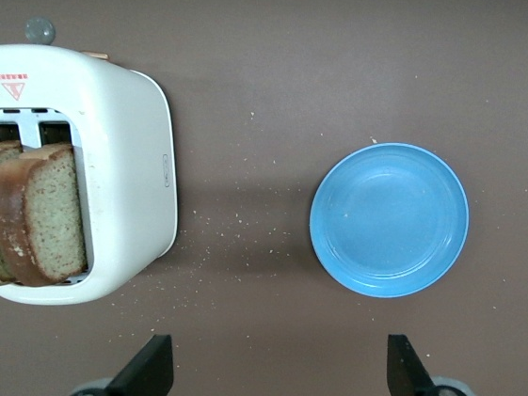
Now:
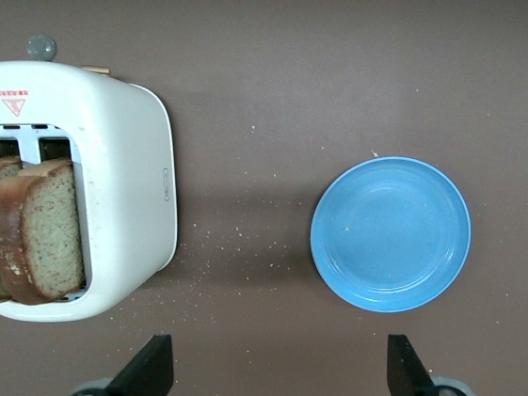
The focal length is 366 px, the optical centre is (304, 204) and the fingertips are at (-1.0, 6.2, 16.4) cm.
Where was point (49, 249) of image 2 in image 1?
[51, 232]
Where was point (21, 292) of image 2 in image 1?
[24, 273]
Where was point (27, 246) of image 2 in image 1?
[30, 228]
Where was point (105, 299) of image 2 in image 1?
[107, 284]
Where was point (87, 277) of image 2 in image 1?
[88, 260]
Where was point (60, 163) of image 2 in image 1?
[61, 147]
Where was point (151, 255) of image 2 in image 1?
[151, 241]
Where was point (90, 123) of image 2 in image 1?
[91, 108]
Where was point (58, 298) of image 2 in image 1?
[61, 281]
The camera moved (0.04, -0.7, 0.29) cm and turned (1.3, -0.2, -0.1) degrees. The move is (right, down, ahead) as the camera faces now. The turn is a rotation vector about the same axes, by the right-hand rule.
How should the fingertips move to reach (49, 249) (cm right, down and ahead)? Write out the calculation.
Match in image 1: (51, 232)
Lens distortion: small
Corrected for the turn = (51, 232) rotated by (-1.3, 0.2, 0.1) degrees = (52, 240)
Shift in y = 240 - 249 = -9 px, too small to triangulate
Depth by eye ≈ 27.1 cm
Right of the camera ≈ -19.1 cm
Down from the camera ≈ 3.4 cm
From the fingertips = (right, down, depth) - fingertips = (-19.1, 3.4, 27.1) - (-1.0, 6.2, 16.4) = (-18.1, -2.8, 10.7) cm
Would closing now pinch that exact spot? no
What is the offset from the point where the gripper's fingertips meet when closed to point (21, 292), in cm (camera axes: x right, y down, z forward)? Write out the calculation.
Match in image 1: (24, 273)
Lens distortion: small
Corrected for the turn = (24, 273) rotated by (-1.3, 0.2, 0.1) degrees = (25, 281)
Shift in y = 281 - 292 = -11 px
Pixels from centre = 281 - 204 = 77 px
Depth = (focal length · move down - pixels from centre · move ahead) / shift = (366 · (-0.7) - 77 · 0.29) / (-11) = (-256.2 - 22.33) / (-11) = -278.53 / (-11) = 25.3 cm
Right of the camera ≈ -19.8 cm
Down from the camera ≈ 6.1 cm
From the fingertips = (right, down, depth) - fingertips = (-19.8, 6.1, 25.3) - (-1.0, 6.2, 16.4) = (-18.8, -0.1, 8.9) cm
Would closing now pinch that exact spot? no
